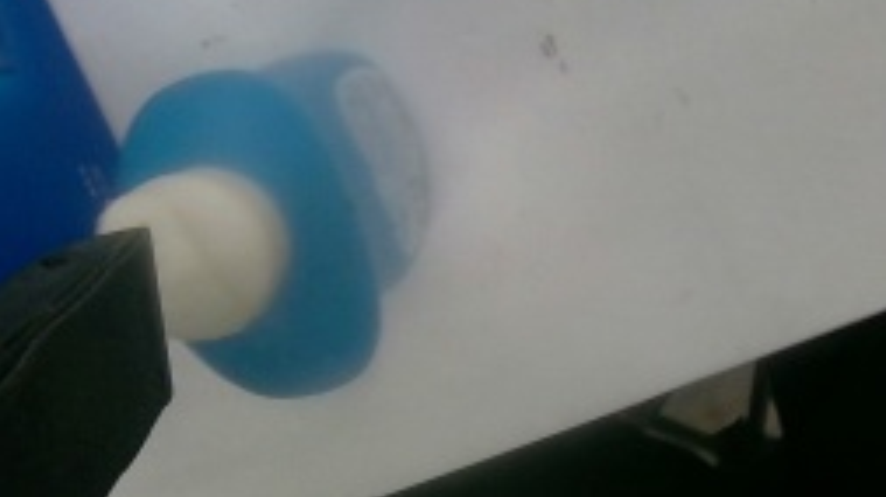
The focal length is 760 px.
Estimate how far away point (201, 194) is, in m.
0.147
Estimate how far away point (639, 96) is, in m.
0.320
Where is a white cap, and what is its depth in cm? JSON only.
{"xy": [211, 215], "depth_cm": 14.5}
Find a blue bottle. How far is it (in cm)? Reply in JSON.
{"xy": [271, 180], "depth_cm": 15.8}
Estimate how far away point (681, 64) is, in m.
0.317
